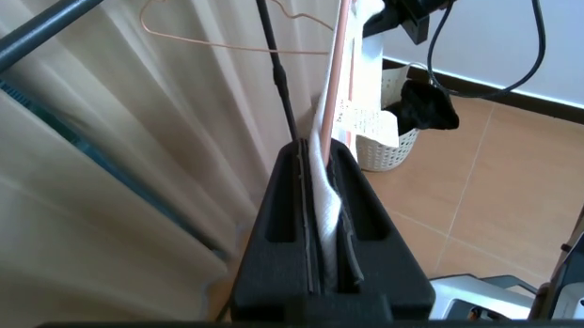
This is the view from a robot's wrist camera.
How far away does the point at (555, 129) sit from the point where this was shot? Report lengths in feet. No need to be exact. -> around 5 ft
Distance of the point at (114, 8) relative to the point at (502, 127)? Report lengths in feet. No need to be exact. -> around 6 ft
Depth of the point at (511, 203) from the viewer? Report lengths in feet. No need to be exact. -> around 4 ft
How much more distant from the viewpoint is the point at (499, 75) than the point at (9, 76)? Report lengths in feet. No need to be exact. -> around 3 ft
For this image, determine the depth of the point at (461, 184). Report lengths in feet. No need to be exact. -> around 5 ft
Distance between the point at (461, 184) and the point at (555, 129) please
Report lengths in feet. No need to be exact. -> around 2 ft
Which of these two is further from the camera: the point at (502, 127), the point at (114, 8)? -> the point at (502, 127)
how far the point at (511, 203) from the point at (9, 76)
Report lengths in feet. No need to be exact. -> around 5 ft
